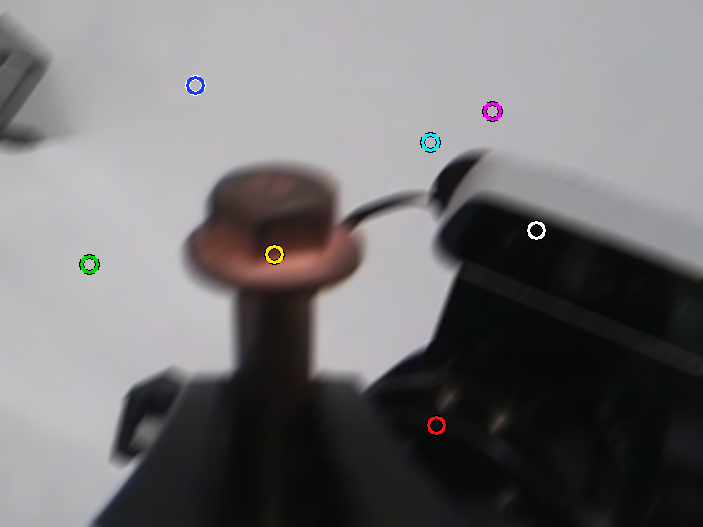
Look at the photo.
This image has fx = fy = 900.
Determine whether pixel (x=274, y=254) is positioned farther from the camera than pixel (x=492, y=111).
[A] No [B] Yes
A
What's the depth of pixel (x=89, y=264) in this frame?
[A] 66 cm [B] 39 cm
A
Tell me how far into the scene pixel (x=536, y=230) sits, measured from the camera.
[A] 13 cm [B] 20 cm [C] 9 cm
B
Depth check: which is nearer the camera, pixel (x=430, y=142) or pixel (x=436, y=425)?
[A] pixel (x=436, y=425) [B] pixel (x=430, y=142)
A
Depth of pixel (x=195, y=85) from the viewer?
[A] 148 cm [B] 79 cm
B
